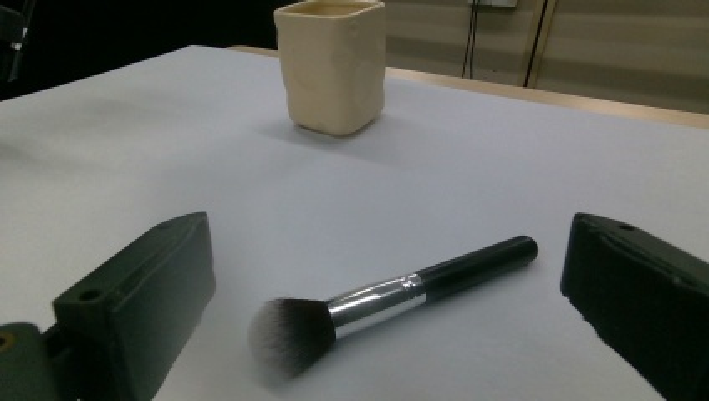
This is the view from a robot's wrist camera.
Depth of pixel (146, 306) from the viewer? 0.063 m.
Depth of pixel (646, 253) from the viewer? 0.068 m.
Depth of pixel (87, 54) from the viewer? 0.861 m.
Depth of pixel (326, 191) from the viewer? 0.283 m.
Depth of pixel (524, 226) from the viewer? 0.242 m.
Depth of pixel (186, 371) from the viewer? 0.171 m.
